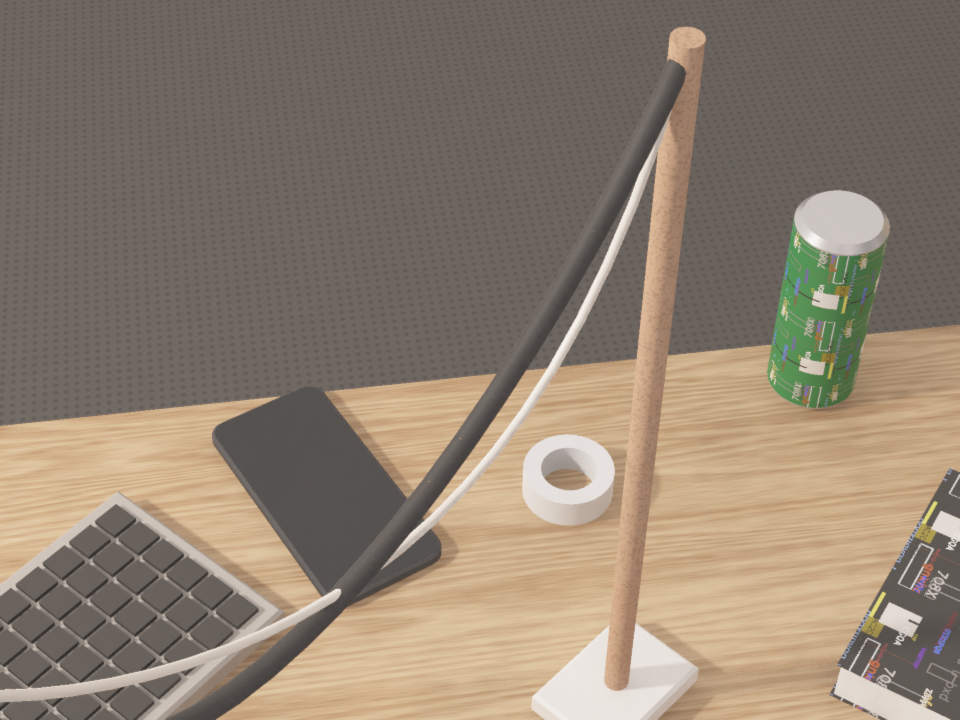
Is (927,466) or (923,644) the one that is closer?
(923,644)

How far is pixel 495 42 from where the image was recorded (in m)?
2.475

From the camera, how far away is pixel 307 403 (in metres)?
1.105

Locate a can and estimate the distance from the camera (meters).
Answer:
[826,298], 1.046 meters

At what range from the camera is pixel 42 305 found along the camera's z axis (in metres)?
2.124

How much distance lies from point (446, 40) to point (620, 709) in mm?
1645

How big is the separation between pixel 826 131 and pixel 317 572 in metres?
1.492

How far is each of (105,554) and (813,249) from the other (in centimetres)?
42.4

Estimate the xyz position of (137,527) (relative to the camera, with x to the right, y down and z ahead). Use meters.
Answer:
(-0.189, 0.093, 1.028)

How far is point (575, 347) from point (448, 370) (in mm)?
147

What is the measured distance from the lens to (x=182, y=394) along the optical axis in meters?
2.031

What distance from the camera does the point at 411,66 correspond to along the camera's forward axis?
2.437 metres

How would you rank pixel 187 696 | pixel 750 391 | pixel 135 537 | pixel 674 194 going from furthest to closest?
pixel 750 391
pixel 135 537
pixel 187 696
pixel 674 194

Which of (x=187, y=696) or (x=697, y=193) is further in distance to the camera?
(x=697, y=193)

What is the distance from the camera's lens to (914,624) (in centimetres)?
97.4

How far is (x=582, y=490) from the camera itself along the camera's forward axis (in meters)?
1.047

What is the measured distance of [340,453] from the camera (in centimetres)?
107.8

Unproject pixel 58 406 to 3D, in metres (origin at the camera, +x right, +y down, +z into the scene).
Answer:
(-0.457, 0.050, 2.017)
